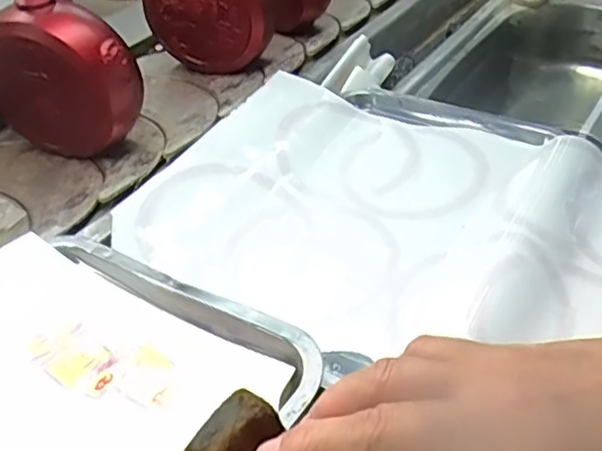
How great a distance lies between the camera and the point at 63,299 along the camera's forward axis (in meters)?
0.45

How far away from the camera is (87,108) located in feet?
1.93

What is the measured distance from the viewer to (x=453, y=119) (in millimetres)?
630

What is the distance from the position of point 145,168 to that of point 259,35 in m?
0.21

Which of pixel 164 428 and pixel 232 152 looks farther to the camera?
pixel 232 152

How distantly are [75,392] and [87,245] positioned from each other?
0.12 m

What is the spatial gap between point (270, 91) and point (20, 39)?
0.24m

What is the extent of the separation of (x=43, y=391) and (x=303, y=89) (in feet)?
1.32

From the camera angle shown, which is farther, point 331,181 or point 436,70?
point 436,70

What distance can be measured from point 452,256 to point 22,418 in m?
0.31

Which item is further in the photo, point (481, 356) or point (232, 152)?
point (232, 152)

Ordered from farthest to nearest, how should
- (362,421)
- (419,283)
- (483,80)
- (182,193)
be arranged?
(483,80) > (182,193) > (419,283) > (362,421)

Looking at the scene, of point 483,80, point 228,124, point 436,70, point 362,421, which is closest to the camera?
point 362,421

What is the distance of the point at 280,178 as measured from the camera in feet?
1.97

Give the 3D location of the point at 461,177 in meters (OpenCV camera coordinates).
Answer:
(0.143, -0.042, 0.561)

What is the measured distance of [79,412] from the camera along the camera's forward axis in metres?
0.38

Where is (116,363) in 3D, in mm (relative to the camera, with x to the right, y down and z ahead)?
(-109, 82, 404)

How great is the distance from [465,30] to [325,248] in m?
0.44

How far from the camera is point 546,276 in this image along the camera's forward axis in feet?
1.52

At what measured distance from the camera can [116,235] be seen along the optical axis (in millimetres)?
528

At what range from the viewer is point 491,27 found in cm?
88.0

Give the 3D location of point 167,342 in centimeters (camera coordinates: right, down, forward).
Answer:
(-8.1, 7.2, 41.2)

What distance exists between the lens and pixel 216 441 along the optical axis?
253 mm
